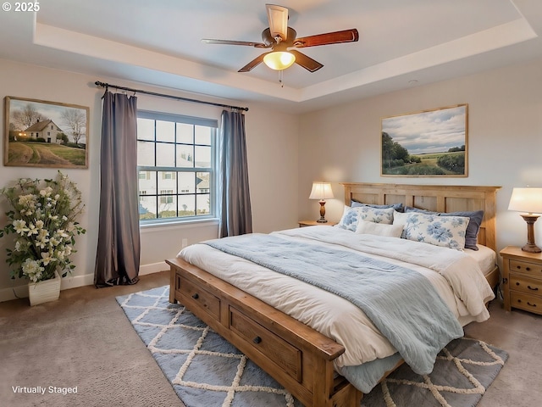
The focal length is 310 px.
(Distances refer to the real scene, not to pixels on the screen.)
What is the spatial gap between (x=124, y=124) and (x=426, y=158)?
3707 millimetres

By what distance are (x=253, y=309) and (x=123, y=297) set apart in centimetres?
200

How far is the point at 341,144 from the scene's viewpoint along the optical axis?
481cm

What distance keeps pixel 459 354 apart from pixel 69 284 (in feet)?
12.8

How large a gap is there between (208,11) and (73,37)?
1407mm

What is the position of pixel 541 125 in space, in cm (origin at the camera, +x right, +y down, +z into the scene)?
(265, -77, 300)

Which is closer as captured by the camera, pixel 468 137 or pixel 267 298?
pixel 267 298

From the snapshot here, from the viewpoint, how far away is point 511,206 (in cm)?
292

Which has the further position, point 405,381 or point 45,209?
point 45,209

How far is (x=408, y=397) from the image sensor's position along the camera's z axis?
1783 millimetres

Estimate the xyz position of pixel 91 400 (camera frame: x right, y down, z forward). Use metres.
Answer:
(-1.03, 1.13, 1.76)

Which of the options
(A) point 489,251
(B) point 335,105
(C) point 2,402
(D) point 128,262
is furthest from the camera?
(B) point 335,105

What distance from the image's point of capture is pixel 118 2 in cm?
242

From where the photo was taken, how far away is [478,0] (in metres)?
2.36

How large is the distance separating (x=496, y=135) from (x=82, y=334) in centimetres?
440

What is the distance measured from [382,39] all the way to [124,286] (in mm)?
3869

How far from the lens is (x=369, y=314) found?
165 cm

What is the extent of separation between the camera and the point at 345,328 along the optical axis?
5.11 feet

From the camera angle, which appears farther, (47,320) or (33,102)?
(33,102)

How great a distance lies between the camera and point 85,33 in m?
2.92

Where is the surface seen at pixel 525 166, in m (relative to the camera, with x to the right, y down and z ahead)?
(2.57, -0.37, 3.10)

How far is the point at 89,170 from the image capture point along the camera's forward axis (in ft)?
11.9

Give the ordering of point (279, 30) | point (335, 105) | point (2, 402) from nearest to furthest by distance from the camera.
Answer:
point (2, 402) < point (279, 30) < point (335, 105)
